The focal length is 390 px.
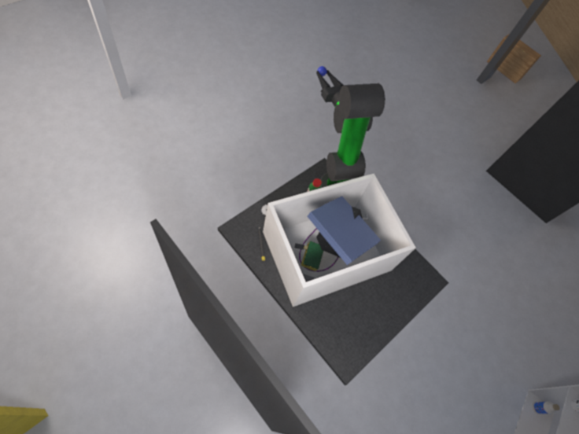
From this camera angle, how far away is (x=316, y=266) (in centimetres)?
137.5

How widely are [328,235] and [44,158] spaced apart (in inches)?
83.10

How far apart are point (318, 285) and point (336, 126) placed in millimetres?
615

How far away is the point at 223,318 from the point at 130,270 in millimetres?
1397

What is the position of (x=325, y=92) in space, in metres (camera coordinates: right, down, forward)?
(0.135, -0.470, 1.471)

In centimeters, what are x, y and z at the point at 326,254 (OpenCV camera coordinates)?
(13.9, 13.9, 145.0)

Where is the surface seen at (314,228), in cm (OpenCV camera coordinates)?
(9.5, 4.4, 149.3)

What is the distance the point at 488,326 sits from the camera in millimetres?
2340

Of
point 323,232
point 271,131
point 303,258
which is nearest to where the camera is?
point 323,232

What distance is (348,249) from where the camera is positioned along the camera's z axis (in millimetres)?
1232

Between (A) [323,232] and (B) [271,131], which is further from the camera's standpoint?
(B) [271,131]

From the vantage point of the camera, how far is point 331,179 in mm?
1442

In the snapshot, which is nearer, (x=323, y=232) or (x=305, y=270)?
(x=323, y=232)

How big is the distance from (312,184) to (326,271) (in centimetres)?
32.7

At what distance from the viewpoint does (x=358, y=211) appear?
4.387 ft

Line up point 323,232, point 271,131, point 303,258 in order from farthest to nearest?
point 271,131 → point 303,258 → point 323,232

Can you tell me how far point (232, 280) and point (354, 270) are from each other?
1198 millimetres

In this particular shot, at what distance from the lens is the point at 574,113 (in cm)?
222.6

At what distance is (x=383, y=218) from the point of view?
54.35 inches

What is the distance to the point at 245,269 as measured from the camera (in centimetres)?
230.1

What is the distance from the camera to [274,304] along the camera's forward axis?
222.7 cm

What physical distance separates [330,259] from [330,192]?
261 mm
